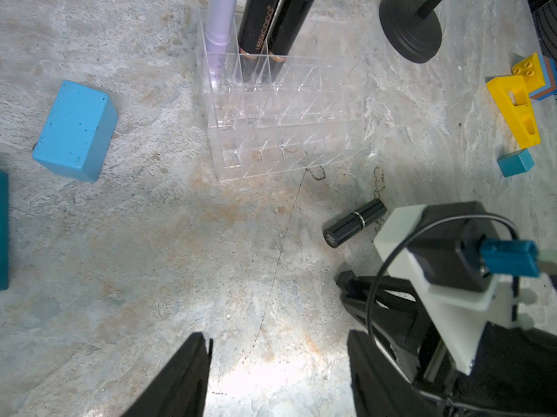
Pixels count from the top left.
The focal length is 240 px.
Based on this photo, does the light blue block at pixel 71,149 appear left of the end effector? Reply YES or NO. YES
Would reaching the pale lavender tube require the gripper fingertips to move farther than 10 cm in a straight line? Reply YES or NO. YES
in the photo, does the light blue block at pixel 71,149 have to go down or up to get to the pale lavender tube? up
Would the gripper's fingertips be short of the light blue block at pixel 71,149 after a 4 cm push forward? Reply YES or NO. YES
